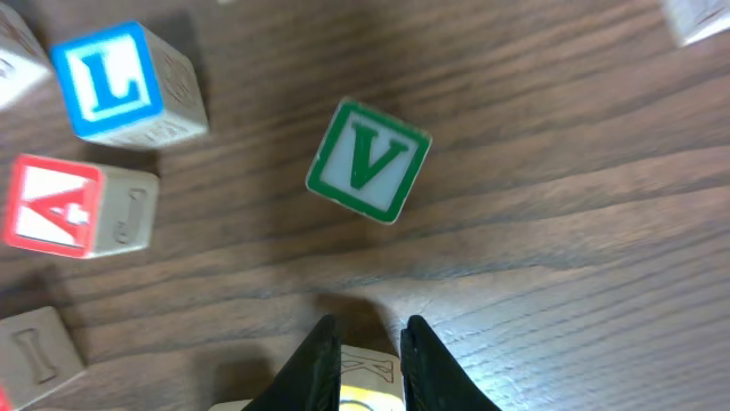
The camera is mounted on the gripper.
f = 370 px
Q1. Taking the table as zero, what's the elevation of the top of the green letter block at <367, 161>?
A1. 3.0 centimeters

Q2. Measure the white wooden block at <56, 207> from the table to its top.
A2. 3.0 centimeters

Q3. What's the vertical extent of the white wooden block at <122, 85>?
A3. 3.0 centimeters

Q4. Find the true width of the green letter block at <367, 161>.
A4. 3.0 centimeters

